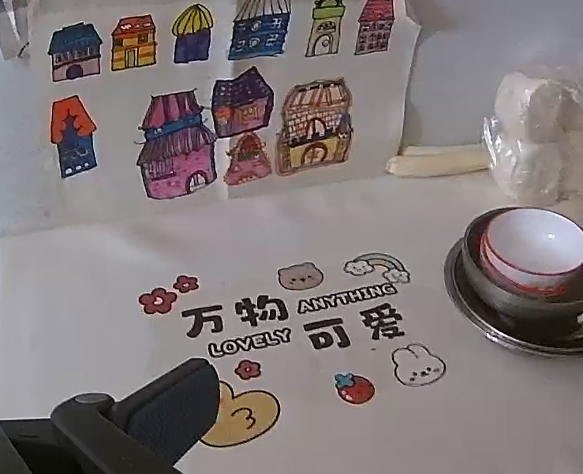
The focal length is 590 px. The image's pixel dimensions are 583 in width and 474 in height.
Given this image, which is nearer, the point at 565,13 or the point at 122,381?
the point at 122,381

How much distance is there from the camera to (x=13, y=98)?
18.88 inches

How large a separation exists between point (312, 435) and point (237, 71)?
0.328 meters

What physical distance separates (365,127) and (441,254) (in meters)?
0.164

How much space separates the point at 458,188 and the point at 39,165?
0.441 meters

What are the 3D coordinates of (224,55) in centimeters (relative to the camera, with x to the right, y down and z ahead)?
(-6.5, -16.3, 52.0)

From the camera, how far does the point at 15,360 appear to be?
434 mm

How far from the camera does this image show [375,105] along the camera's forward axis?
0.606 meters

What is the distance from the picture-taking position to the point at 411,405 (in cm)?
41.0

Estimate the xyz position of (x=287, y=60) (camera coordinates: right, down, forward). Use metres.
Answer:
(-0.007, -0.168, 0.547)

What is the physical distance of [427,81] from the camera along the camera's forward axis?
608 mm

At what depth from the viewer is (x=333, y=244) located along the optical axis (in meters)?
0.558

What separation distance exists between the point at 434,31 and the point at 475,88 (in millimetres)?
96

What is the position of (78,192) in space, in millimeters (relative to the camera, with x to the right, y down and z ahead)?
(-212, -42, 555)

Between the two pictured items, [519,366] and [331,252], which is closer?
[519,366]

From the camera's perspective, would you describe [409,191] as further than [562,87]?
Yes

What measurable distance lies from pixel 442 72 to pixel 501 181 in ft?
0.444

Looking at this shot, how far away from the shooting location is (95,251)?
538 millimetres

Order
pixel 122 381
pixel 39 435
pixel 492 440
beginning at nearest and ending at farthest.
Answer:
1. pixel 39 435
2. pixel 492 440
3. pixel 122 381

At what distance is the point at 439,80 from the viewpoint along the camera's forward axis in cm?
61.1

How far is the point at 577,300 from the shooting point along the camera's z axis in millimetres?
411

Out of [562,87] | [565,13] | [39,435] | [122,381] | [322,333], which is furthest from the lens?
[565,13]

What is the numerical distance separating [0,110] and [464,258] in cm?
42.7
